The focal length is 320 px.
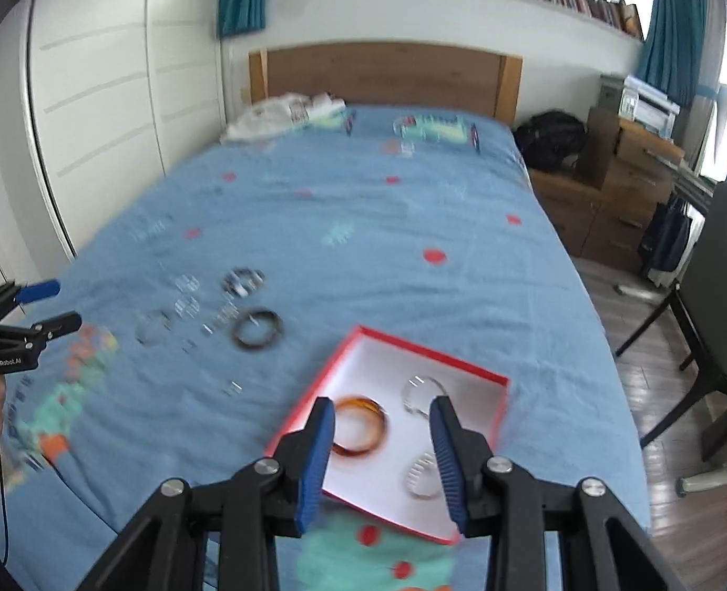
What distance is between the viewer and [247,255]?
608 millimetres

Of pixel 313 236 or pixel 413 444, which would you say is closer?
pixel 413 444

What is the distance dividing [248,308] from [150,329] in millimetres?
190

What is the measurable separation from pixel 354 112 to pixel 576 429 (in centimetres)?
154.2

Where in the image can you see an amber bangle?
(360,431)

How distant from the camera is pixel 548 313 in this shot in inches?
18.86

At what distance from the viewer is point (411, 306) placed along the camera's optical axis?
49.5 centimetres

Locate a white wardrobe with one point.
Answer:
(97,98)

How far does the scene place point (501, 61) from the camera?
1263 millimetres

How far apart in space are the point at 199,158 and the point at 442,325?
133.6cm

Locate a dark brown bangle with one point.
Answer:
(256, 328)

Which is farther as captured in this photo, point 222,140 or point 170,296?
point 222,140

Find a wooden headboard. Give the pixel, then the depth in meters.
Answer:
[386, 72], 1.463 meters

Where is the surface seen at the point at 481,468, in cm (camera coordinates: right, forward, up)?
(3.1, 7.2, -4.6)

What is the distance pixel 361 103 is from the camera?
5.258 feet

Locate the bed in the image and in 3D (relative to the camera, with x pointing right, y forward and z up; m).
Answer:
[333,218], at (-0.068, 0.713, 0.173)

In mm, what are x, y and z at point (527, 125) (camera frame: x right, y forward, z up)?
(857, 1399, 933)

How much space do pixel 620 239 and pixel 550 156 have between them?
0.61m

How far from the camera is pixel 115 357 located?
42.3 centimetres

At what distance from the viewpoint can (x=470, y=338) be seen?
440 mm

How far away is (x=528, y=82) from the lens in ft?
4.33

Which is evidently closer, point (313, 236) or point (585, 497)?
point (585, 497)

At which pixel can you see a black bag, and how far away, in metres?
(550,134), 1.265 metres
